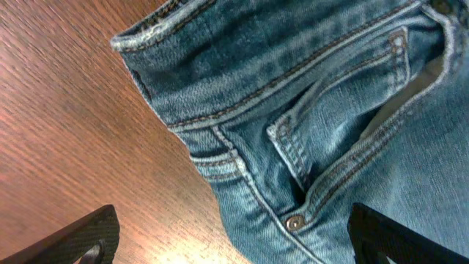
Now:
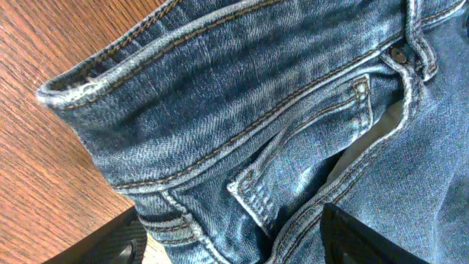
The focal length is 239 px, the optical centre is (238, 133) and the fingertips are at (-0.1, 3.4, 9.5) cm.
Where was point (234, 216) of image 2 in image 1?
[272, 161]
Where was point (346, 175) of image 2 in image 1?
[379, 132]
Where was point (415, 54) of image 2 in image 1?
[460, 3]
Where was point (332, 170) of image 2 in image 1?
[365, 129]
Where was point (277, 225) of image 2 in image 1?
[310, 179]
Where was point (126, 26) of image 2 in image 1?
out of view
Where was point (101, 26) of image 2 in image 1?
out of view
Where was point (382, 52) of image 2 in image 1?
[422, 2]
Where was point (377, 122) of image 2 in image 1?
[414, 77]
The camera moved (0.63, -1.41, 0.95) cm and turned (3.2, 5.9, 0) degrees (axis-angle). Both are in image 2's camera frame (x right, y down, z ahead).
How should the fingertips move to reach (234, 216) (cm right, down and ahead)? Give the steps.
In image 1: (272, 161)
Lens distortion: small
With the camera's turn undone = (272, 161) rotated by (-3.2, -5.9, 0) degrees = (247, 174)
Shift in y = 174 - 216 = -42 px
Pixels from centre = 174 - 133 = 41 px
Depth = (focal length × move down - pixels from centre × move ahead) / shift = (239 × (-1.41) - 41 × 0.95) / (-42) = (-336.99 - 38.95) / (-42) = -375.94 / (-42) = 9.0 cm
Right of the camera = (x - centre x) × depth / focal length = (234 - 238) × 9.0 / 239 = -0.2 cm
Down from the camera = (y - centre y) × depth / focal length = (216 - 133) × 9.0 / 239 = 3.1 cm
From the fingertips = (right, down, depth) - fingertips = (-0.2, 3.1, 9.0) - (-0.1, 3.4, 9.5) = (-0.1, -0.3, -0.5) cm
Is that point where the fingertips would close? yes
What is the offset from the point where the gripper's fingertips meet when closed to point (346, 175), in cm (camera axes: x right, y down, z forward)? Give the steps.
In image 1: (379, 132)
Lens distortion: small
With the camera's turn undone = (379, 132) rotated by (-3.2, -5.9, 0) degrees = (348, 145)
Shift in y = 145 - 175 = -30 px
Pixels from centre = 145 - 133 = 12 px
Depth = (focal length × move down - pixels from centre × move ahead) / shift = (239 × (-1.41) - 12 × 0.95) / (-30) = (-336.99 - 11.4) / (-30) = -348.39 / (-30) = 11.6 cm
Right of the camera = (x - centre x) × depth / focal length = (346 - 238) × 11.6 / 239 = 5.2 cm
Down from the camera = (y - centre y) × depth / focal length = (175 - 133) × 11.6 / 239 = 2.0 cm
From the fingertips = (right, down, depth) - fingertips = (5.2, 2.0, 11.6) - (-0.1, 3.4, 9.5) = (5.3, -1.4, 2.1) cm
Is that point where the fingertips would close? no
